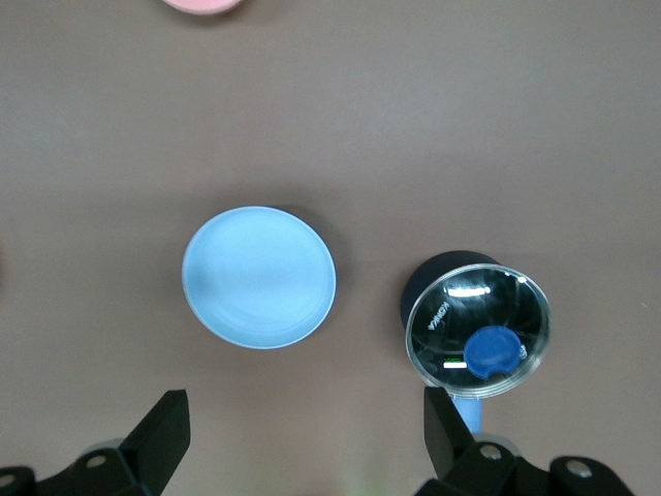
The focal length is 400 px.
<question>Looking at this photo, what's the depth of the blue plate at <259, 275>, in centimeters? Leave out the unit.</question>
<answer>54.0</answer>
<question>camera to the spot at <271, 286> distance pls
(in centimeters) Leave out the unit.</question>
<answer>54.3</answer>
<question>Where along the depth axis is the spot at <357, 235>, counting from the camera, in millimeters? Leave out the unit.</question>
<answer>529</answer>
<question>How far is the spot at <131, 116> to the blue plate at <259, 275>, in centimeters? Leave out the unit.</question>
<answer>25.6</answer>
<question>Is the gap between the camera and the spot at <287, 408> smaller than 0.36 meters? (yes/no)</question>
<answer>No</answer>
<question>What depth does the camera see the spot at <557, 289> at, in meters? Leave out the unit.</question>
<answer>0.543</answer>
